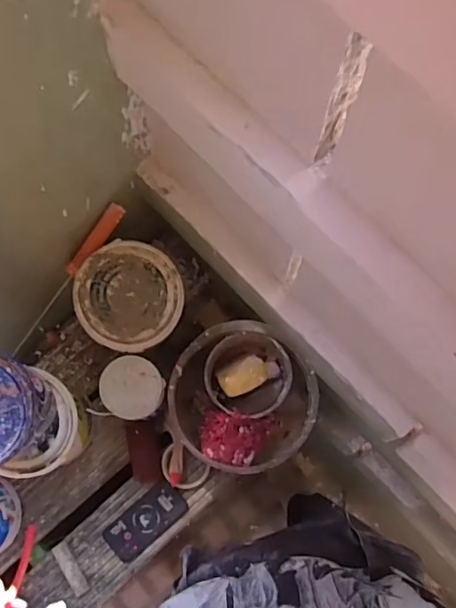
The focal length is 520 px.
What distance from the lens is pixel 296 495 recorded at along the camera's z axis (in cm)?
139.6

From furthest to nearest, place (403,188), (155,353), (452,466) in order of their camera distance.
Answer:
(155,353) → (452,466) → (403,188)

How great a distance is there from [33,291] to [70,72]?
1.190ft

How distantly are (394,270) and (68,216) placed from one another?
507 millimetres

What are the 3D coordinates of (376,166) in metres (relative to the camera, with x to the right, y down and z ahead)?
(0.134, -0.118, 0.517)

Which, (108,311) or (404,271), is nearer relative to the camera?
(404,271)

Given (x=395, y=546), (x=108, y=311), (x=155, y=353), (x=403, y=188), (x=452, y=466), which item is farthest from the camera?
(x=155, y=353)

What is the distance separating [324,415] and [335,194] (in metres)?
0.59

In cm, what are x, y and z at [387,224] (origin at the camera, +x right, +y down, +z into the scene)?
(15.0, -6.8, 52.6)

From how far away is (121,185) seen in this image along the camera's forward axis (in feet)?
2.85

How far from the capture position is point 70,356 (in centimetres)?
102.3

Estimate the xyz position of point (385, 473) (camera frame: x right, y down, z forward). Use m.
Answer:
(0.306, 0.333, 0.977)

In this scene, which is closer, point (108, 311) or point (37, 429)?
point (37, 429)

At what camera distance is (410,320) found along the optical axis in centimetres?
53.3

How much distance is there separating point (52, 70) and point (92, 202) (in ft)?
0.79

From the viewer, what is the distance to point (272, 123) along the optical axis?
1.845ft

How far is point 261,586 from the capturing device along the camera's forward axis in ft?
1.41

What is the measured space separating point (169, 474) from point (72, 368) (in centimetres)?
29.3

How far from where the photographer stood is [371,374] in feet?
2.40

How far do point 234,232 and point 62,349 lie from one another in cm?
43.5

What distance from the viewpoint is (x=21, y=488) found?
948mm

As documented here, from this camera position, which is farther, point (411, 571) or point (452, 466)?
point (452, 466)

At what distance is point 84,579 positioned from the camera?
86.8 cm
